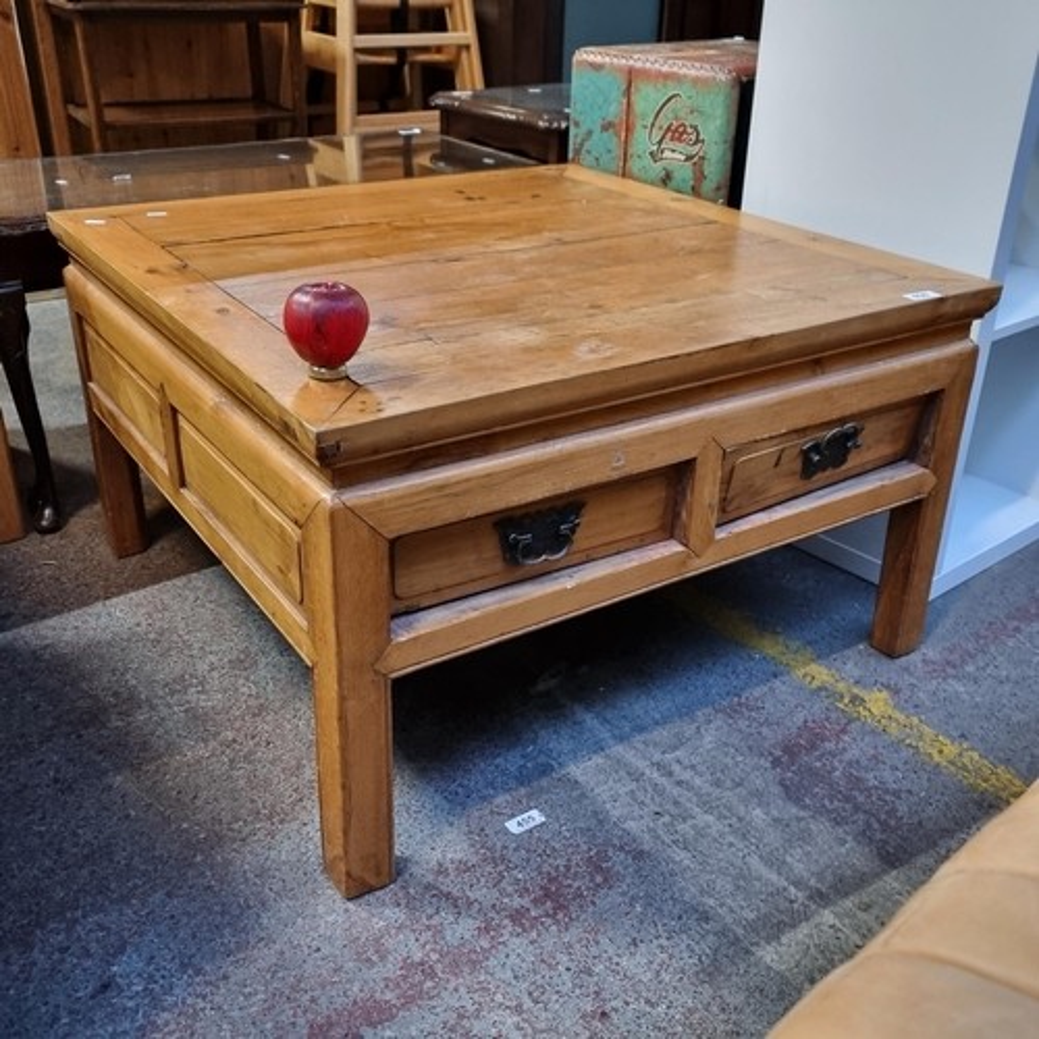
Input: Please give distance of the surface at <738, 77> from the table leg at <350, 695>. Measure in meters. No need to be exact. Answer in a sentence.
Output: The segment joining the surface at <738, 77> and the table leg at <350, 695> has a length of 1.1 m.
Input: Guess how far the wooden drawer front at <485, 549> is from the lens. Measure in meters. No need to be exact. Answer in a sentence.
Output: The distance from the camera to the wooden drawer front at <485, 549> is 1.8 m.
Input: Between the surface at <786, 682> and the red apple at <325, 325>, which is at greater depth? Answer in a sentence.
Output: Of the surface at <786, 682> and the red apple at <325, 325>, the more distant from the viewpoint is the surface at <786, 682>.
